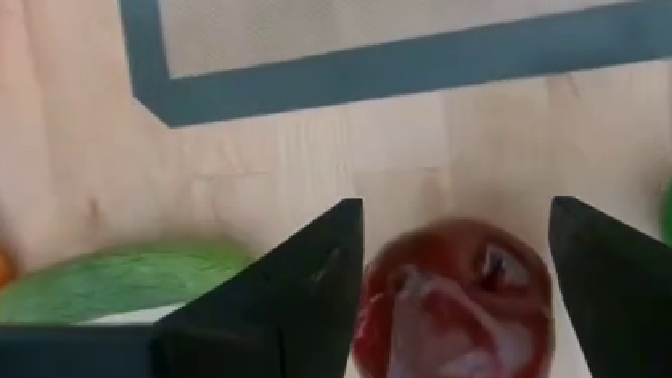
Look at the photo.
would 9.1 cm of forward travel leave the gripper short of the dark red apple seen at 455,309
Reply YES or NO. NO.
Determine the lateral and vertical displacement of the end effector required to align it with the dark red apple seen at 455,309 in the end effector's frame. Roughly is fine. 1 cm right; 6 cm down.
